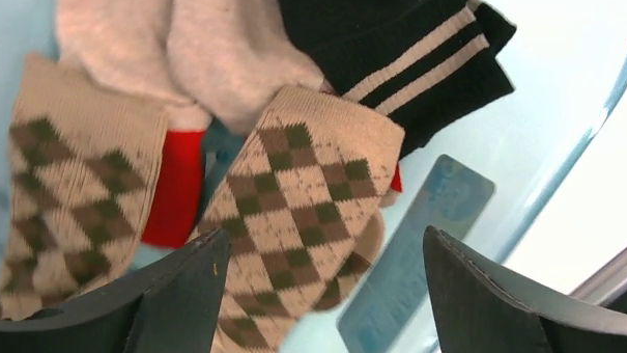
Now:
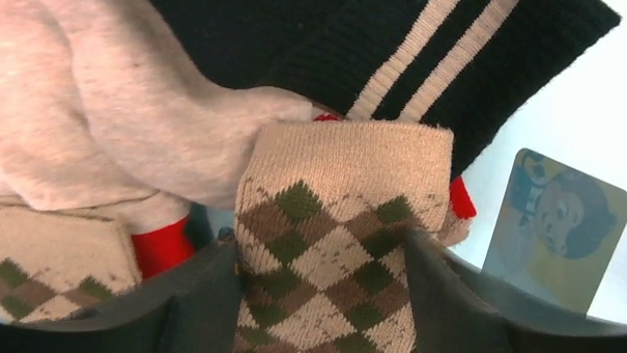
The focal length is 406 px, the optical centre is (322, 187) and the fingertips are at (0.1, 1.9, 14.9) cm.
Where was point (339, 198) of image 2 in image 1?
[324, 144]
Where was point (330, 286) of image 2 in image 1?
[296, 207]
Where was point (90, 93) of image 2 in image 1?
[183, 17]
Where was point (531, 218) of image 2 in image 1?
[437, 197]
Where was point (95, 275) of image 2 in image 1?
[124, 150]
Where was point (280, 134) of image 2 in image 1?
[296, 93]
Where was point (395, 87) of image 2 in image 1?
[378, 89]
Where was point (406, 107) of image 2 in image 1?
[381, 104]
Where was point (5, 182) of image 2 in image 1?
[76, 55]
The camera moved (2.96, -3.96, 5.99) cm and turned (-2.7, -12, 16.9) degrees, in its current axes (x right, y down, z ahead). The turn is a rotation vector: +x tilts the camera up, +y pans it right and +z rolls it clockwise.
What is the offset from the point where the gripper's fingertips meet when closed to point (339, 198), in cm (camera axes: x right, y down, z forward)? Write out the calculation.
Match in image 1: (324, 144)
Lens distortion: small
With the camera's turn undone = (324, 144) rotated by (2.7, 12, -16.9) degrees = (393, 112)
Parallax in y = 112 − 198 = -86 px
Pixels from centre = 112 − 187 = -75 px
Depth = (focal length × move down − pixels from centre × move ahead) / parallax = (406 × (-3.96) − (-75) × 5.99) / (-86) = (-1607.76 − (-449.25)) / (-86) = -1158.51 / (-86) = 13.5 cm
Right of the camera = (x − centre x) × depth / focal length = (339 − 322) × 13.5 / 406 = 0.6 cm
Down from the camera = (y − centre y) × depth / focal length = (198 − 187) × 13.5 / 406 = 0.4 cm
Offset = (right, down, depth) − fingertips = (0.6, 0.4, 13.5) − (0.1, 1.9, 14.9) = (0.5, -1.5, -1.4) cm
Is that point where the fingertips would close? no
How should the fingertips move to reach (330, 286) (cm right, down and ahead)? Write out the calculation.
Match in image 1: (296, 207)
Lens distortion: small
With the camera's turn undone = (296, 207) rotated by (2.7, 12, -16.9) degrees = (384, 182)
Parallax in y = 182 − 286 = -104 px
Pixels from centre = 182 − 187 = -5 px
Depth = (focal length × move down − pixels from centre × move ahead) / parallax = (406 × (-3.96) − (-5) × 5.99) / (-104) = (-1607.76 − (-29.95)) / (-104) = -1577.81 / (-104) = 15.2 cm
Right of the camera = (x − centre x) × depth / focal length = (330 − 322) × 15.2 / 406 = 0.3 cm
Down from the camera = (y − centre y) × depth / focal length = (286 − 187) × 15.2 / 406 = 3.7 cm
Offset = (right, down, depth) − fingertips = (0.3, 3.7, 15.2) − (0.1, 1.9, 14.9) = (0.2, 1.8, 0.3) cm
Is that point where the fingertips would close? maybe
